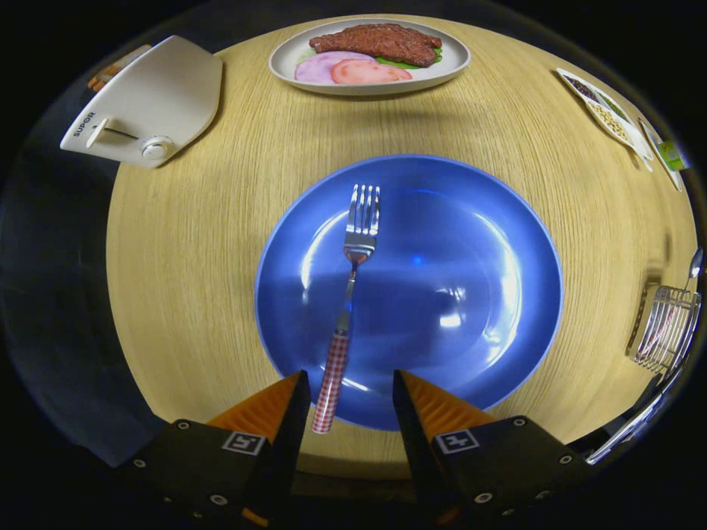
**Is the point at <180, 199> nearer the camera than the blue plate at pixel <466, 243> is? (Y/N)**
N.

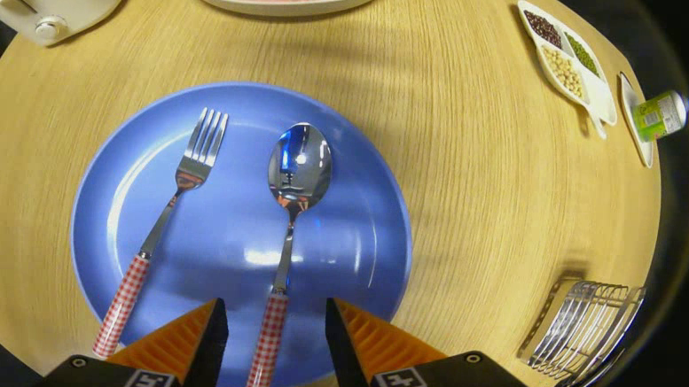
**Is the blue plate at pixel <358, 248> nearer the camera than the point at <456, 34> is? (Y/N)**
Y.

